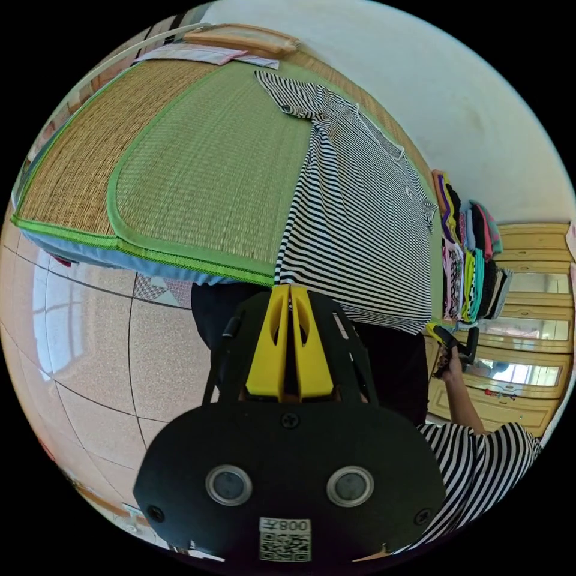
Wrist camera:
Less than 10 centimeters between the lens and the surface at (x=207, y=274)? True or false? False
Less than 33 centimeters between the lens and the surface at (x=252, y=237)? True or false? True
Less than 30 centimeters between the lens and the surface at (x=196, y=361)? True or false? False
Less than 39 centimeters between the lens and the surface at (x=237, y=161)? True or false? True
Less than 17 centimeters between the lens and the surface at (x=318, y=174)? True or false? False
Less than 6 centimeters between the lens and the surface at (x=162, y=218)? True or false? False
